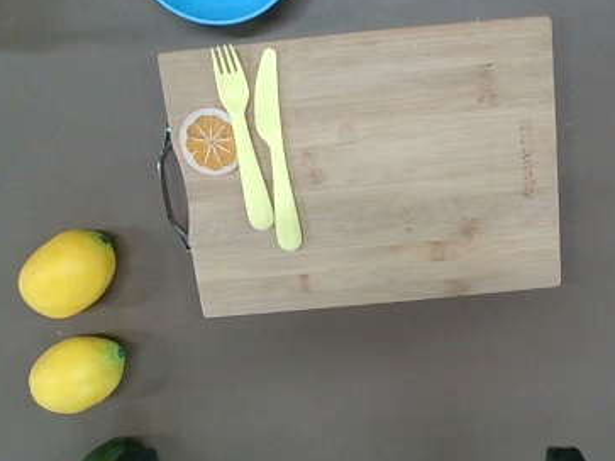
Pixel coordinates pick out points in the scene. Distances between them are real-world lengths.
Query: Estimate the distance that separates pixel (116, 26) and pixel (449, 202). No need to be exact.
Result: My estimate is 321 mm.
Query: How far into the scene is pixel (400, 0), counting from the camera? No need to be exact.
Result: Maybe 541 mm.
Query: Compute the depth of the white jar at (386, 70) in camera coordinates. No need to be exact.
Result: I can't spot any white jar.
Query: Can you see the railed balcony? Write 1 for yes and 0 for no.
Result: 0
